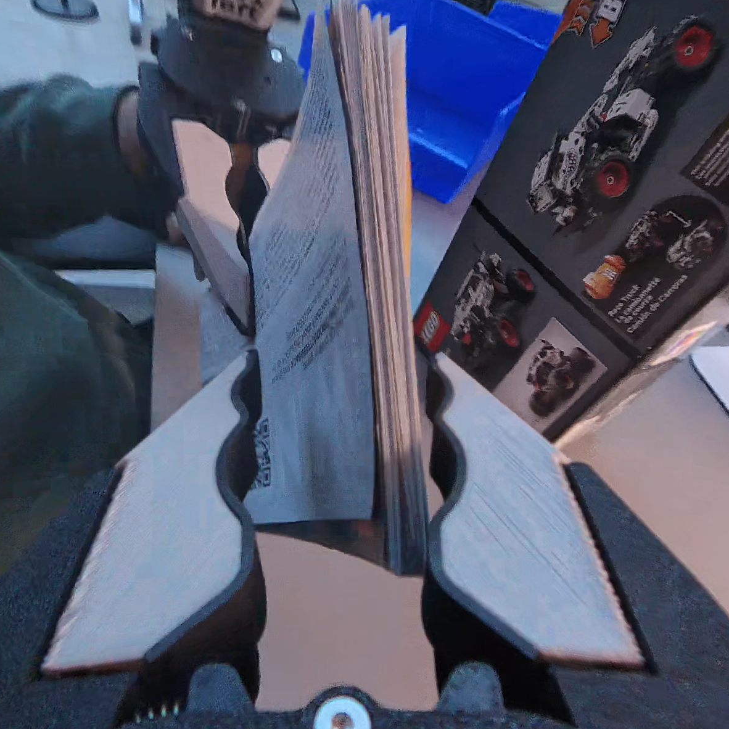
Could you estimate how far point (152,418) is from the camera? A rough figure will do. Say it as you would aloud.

twenty-nine centimetres

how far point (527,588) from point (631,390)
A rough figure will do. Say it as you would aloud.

twenty-seven centimetres

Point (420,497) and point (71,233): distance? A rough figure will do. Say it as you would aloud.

forty-four centimetres

